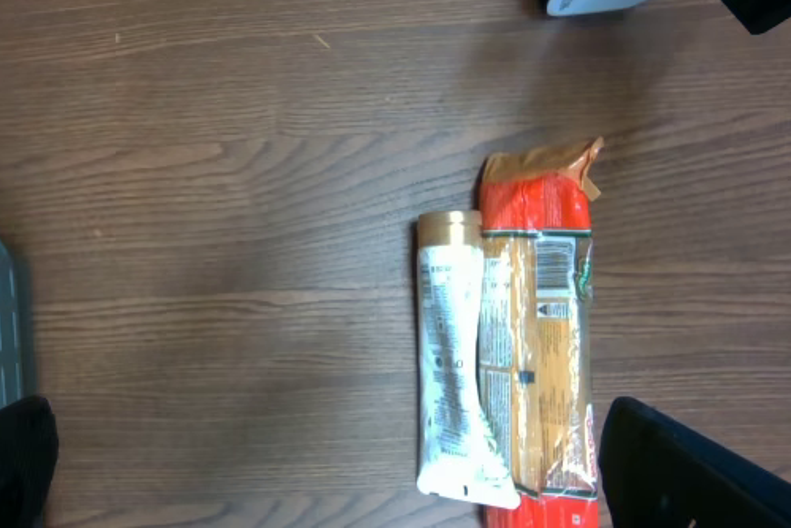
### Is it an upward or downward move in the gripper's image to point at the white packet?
Down

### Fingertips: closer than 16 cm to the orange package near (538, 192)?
No

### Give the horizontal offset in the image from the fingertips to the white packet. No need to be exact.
Right 10 cm

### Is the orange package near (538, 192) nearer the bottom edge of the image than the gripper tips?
No

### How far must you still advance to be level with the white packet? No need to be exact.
18 cm

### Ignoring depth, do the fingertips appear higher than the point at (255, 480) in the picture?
Yes

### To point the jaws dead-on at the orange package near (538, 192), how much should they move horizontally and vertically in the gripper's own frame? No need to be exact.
Right 16 cm / down 6 cm

